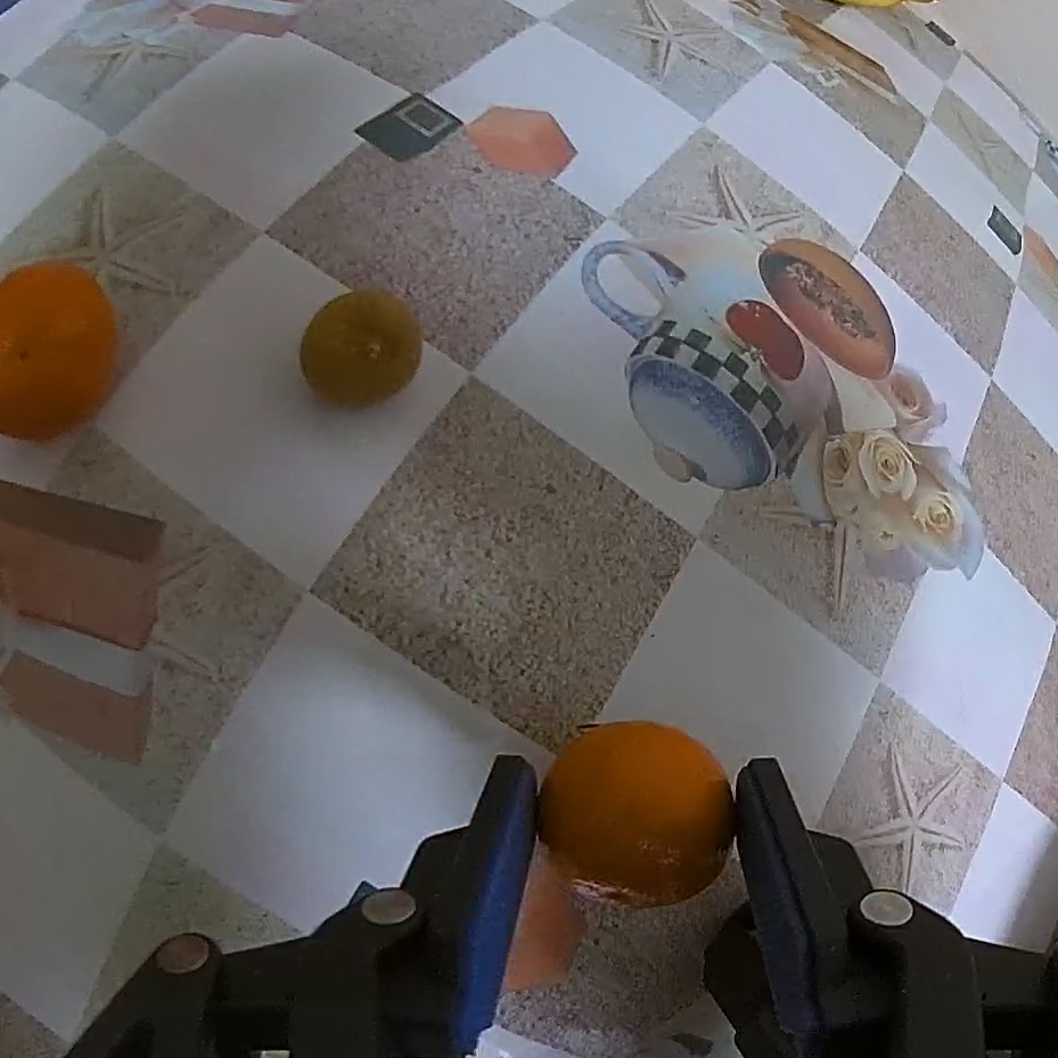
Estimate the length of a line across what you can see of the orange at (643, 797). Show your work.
Real size ≈ 3.2 cm
Opposite edges: (606, 895), (671, 727)
Apparent size = √((671 − 606)² + (895 − 727)²) = 180 px
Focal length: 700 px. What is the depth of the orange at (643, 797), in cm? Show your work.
Distance = focal length × real size ÷ apparent size = 700 × 3.2 ÷ 180 = 12.4 cm
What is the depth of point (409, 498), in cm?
14.5
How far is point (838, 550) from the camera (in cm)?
18.5
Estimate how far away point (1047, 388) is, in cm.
23.6
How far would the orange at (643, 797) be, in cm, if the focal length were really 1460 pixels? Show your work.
Distance = focal length × real size ÷ apparent size = 1460 × 3.2 ÷ 180 = 26.0 cm
